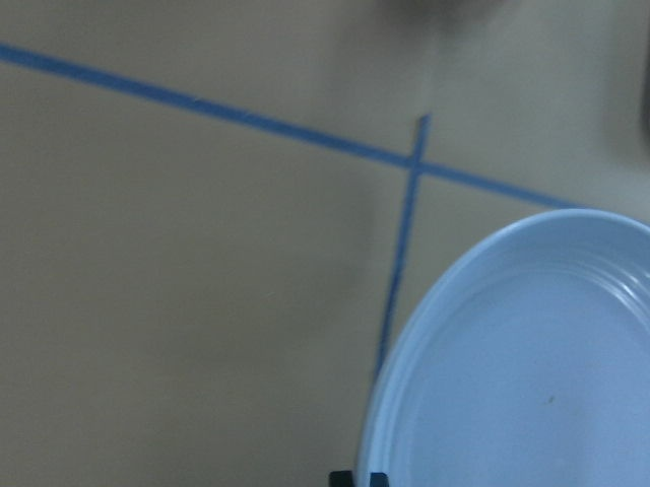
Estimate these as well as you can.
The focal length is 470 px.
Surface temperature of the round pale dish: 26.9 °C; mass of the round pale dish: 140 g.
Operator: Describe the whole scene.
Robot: A blurry close view looks onto a beige surface with two blue lines that cross. A round, pale bluish dish with a raised rim fills the lower right and is cut off by the edge of the photo. Dark, indistinct shapes show along the top and at the upper right edge.
Operator: Say the depth of the pale blue plate seen at (528,365). Measure in inches.
Robot: Roughly 8.1 in.
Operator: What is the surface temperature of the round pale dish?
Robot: The surface temperature of the round pale dish is 26.9 °C.
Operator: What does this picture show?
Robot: A round, pale bluish dish sits on a beige surface marked with crossing blue lines.
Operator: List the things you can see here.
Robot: round pale dish, blue lines, beige surface
